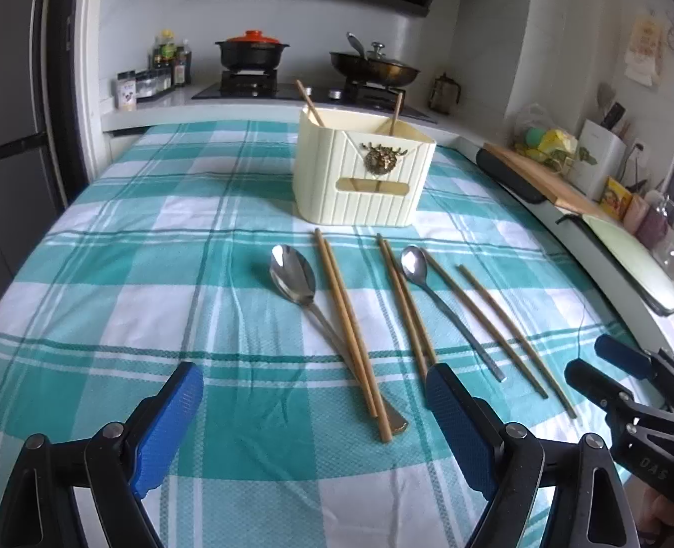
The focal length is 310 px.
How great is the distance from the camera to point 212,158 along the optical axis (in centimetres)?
51.3

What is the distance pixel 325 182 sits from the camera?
0.350 metres

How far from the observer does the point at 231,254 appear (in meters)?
0.316

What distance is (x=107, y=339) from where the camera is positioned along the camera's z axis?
204 millimetres

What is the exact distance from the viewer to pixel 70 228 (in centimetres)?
29.8

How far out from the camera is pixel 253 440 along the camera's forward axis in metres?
0.176

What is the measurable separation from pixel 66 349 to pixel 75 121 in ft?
2.324

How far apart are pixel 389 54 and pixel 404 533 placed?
4.913 feet

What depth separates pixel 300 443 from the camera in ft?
0.596

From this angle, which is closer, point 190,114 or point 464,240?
point 464,240

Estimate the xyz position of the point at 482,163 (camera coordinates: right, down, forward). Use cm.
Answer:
(38.8, -29.2, 71.8)

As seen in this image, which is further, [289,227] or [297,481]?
[289,227]

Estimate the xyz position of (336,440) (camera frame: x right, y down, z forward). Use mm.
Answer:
(1, 112, 188)

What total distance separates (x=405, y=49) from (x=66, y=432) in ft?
5.111

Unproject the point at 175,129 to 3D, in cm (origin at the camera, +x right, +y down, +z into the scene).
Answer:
(-38.9, -36.0, 62.7)

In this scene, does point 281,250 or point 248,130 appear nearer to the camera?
point 281,250

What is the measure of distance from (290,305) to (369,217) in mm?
179

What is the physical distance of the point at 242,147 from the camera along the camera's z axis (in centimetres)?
57.4

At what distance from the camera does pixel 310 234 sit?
369mm

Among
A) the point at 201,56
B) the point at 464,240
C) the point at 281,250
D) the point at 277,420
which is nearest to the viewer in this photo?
the point at 277,420

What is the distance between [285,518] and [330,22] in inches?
57.41

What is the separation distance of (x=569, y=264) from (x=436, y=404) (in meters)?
0.540

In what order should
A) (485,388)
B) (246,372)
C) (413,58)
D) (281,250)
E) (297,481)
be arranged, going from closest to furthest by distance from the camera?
(297,481) → (246,372) → (485,388) → (281,250) → (413,58)
